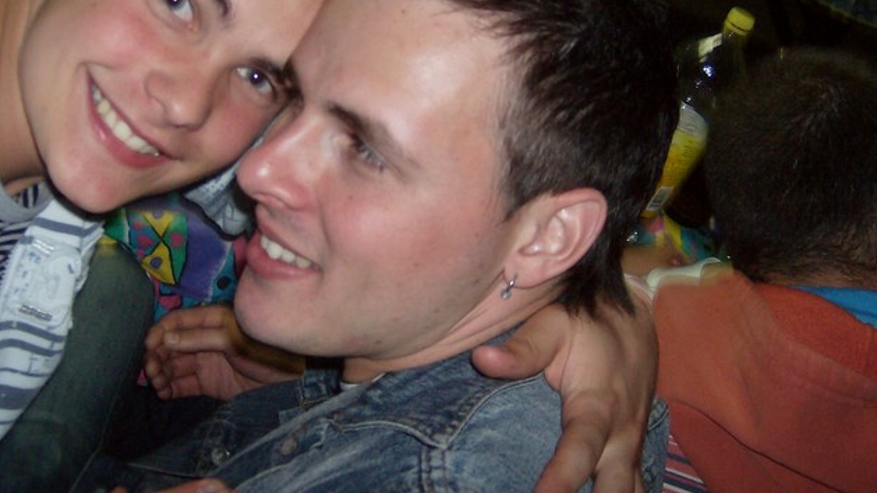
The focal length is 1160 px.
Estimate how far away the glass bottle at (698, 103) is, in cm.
140.6
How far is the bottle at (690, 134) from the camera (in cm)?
140.6
